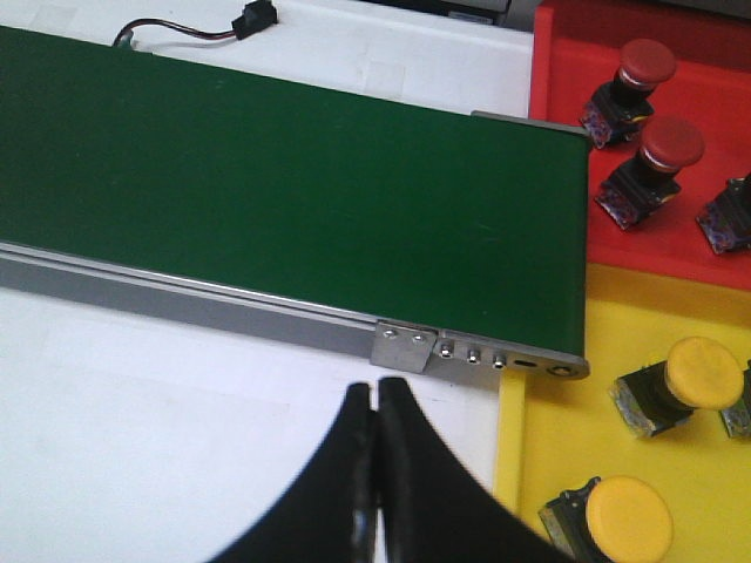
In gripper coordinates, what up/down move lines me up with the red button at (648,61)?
6.5 cm up.
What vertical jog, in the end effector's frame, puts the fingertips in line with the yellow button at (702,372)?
8.0 cm down.
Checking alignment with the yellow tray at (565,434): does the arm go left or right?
Right.
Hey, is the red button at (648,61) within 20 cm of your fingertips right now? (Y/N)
N.
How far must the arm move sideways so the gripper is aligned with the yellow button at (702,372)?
16.3 cm to the right.
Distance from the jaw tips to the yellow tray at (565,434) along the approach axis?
Approximately 18.9 cm.
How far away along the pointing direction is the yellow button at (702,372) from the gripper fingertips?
Approximately 15.3 cm.
